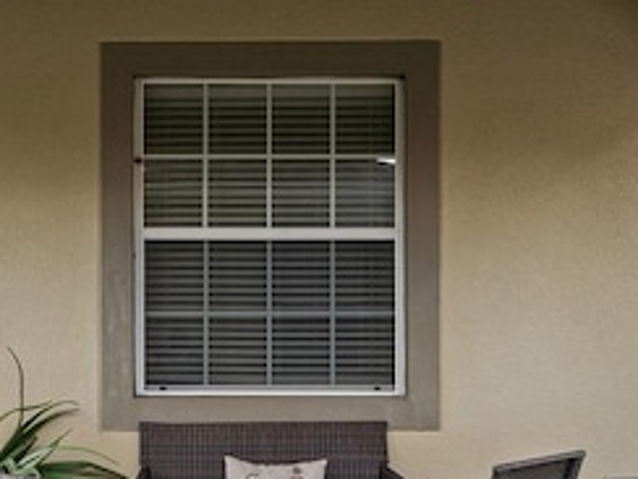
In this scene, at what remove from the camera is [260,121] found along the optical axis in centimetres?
582

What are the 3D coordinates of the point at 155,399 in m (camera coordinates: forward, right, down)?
(5.49, -0.85, 0.83)

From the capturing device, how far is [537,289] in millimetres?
5795

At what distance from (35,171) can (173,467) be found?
170 centimetres

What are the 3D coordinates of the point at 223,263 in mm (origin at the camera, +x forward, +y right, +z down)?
(5708, -511, 126)

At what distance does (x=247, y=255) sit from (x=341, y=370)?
0.79m

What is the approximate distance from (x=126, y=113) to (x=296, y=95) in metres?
0.92

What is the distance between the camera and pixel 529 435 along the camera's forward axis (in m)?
5.71

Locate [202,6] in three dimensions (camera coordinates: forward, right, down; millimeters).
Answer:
(5703, -617, -1201)

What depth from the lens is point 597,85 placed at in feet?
19.4

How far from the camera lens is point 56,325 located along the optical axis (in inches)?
215

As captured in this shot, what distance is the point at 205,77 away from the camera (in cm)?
574

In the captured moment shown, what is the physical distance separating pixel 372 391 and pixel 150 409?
1.18 meters

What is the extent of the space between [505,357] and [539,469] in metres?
2.06

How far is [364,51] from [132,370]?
206 cm

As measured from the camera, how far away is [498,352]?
5739 millimetres

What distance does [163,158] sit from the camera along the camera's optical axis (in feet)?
18.8

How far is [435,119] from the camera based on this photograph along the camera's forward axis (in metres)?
5.81
